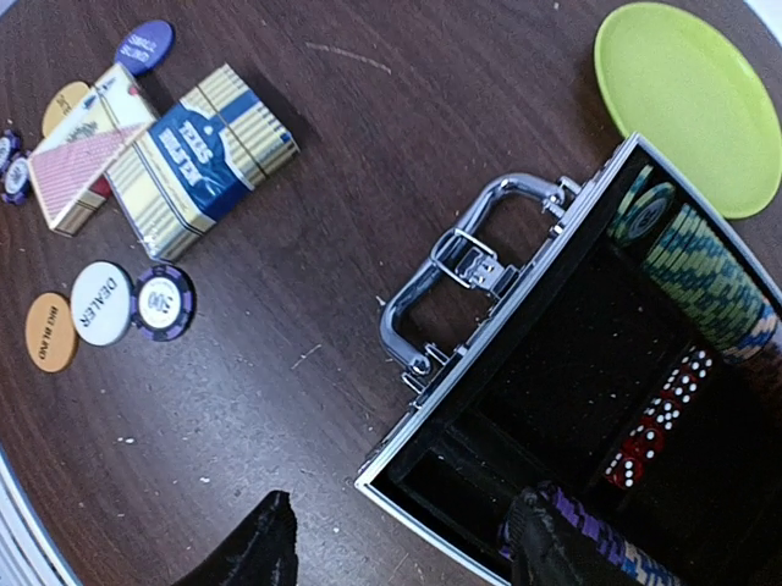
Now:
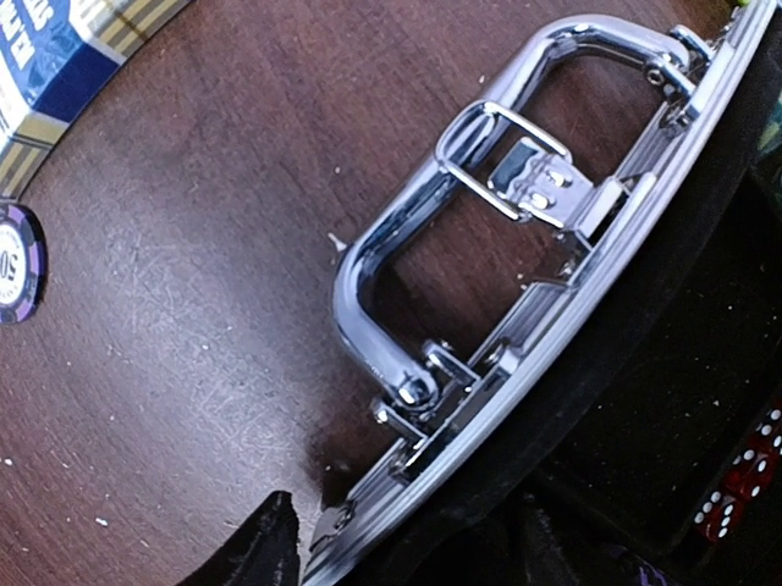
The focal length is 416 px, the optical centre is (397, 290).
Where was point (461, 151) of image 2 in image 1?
[443, 255]
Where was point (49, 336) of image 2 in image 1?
[192, 350]
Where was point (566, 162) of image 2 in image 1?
[493, 259]
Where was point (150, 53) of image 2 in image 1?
[270, 186]
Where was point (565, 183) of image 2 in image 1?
[491, 269]
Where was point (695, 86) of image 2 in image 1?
[565, 211]
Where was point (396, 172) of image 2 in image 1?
[411, 265]
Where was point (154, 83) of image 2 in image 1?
[274, 205]
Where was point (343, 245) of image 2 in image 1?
[384, 302]
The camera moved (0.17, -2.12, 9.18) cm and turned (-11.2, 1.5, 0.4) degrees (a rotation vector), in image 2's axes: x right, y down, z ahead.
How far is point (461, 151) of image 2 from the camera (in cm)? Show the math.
In image 1: (443, 255)
Lens distortion: small
With the camera's turn undone = (443, 255) rotated by (11.2, -1.5, -0.4) degrees = (433, 171)
Disparity in x = 433 - 461 = -28 px
Pixels from centre = 433 - 397 = 36 px
Depth = (focal length * move right - pixels from centre * move ahead) / disparity = (416 * 0.17 - 36 * 9.18) / (-28) = (70.72 - 330.48) / (-28) = -259.76 / (-28) = 9.3 cm
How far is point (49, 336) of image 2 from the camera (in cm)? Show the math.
In image 1: (192, 350)
Lens distortion: too large to triangulate
Estimated depth ≈ 10.0 cm
